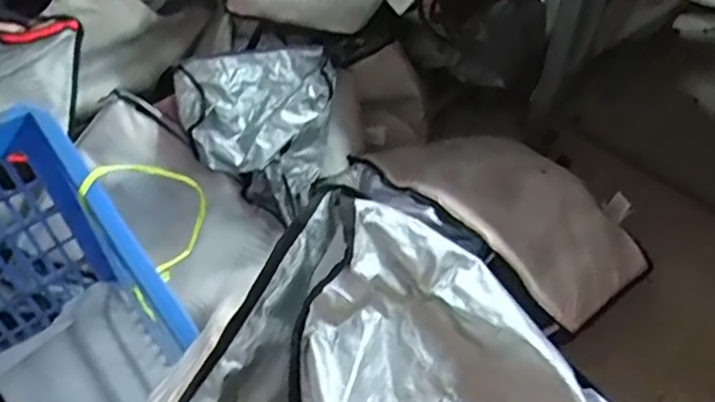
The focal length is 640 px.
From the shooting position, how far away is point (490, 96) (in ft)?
5.408

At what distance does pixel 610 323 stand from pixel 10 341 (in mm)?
1170

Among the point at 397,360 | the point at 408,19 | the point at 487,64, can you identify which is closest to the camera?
the point at 397,360

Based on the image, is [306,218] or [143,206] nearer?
[306,218]

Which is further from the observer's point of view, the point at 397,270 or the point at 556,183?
the point at 556,183

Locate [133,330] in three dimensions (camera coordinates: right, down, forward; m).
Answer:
(-0.406, 0.234, 1.158)

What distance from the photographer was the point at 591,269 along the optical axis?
46.32 inches

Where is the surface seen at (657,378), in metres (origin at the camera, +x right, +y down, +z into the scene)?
(0.639, 0.378, 1.366)

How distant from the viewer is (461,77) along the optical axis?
5.332 feet

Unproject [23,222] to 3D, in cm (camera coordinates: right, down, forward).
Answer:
(-52.8, 3.4, 101.3)

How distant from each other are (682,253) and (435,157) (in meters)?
0.566

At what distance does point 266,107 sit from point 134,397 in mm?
564

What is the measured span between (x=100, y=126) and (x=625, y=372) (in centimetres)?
117.0

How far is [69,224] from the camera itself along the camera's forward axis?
41.08 inches

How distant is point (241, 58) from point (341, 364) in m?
0.870

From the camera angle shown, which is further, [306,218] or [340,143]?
[340,143]

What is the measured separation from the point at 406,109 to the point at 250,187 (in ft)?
1.485

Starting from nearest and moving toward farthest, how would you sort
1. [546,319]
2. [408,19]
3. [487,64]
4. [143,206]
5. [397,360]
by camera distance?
[397,360]
[546,319]
[143,206]
[408,19]
[487,64]

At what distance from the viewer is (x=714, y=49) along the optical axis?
58.71 inches

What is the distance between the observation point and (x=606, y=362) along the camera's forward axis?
1.372 meters

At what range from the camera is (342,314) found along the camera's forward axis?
42.4 centimetres

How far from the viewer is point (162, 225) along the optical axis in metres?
1.243

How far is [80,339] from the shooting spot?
116.2 cm
